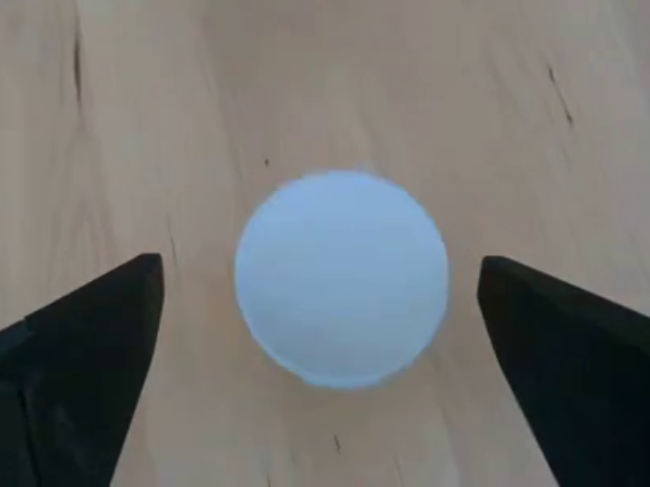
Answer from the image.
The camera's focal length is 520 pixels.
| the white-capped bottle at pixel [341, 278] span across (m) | 0.044 |
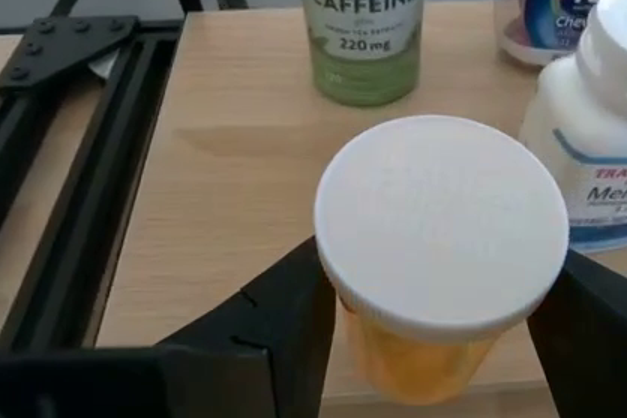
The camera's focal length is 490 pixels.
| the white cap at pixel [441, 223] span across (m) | 0.043 |
